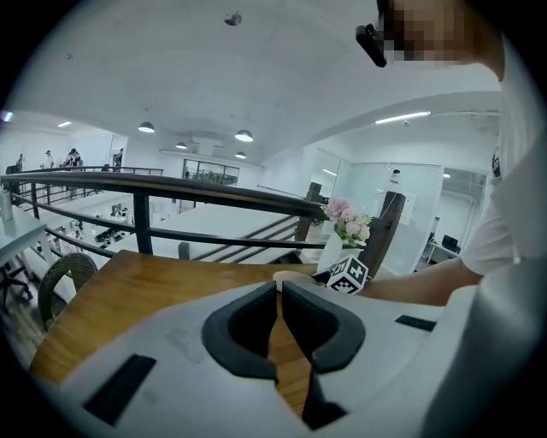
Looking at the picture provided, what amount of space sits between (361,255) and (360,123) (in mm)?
1662

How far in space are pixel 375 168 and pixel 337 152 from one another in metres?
1.12

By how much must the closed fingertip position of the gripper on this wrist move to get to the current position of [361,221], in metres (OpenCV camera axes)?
(0.274, -0.041, 0.278)

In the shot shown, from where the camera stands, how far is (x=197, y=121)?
142.99 inches

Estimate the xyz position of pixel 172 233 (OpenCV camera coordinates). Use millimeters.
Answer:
(-453, 72, 470)

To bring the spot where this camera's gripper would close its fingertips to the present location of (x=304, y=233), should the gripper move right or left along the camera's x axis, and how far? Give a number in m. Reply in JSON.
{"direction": "right", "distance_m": 0.497}

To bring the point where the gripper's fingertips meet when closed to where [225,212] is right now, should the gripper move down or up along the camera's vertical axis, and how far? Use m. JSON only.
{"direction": "up", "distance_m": 0.127}

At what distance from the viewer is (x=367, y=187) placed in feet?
9.83

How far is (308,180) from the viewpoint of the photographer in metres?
3.18

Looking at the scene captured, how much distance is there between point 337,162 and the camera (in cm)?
346.0

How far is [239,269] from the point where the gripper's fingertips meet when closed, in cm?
41.4

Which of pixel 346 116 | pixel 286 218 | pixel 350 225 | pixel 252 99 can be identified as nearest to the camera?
pixel 350 225

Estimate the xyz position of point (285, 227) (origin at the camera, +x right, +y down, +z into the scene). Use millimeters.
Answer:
(161, 186, 2249)

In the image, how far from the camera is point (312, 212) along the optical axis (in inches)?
24.38

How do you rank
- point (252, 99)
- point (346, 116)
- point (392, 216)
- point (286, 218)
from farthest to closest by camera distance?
point (252, 99), point (286, 218), point (346, 116), point (392, 216)

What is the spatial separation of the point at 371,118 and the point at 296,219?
6.220ft

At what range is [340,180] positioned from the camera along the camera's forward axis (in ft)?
11.61

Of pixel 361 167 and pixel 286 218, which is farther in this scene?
pixel 361 167

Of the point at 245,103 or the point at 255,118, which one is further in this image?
the point at 255,118

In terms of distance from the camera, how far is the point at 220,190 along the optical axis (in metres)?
0.47

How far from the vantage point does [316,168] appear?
3.34m

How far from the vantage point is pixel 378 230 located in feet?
3.03

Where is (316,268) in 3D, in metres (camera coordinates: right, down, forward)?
(0.191, 0.244, 0.582)

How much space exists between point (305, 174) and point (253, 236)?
6.813 ft

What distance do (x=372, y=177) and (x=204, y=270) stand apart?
12.784 ft

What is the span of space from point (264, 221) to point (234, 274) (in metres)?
1.69
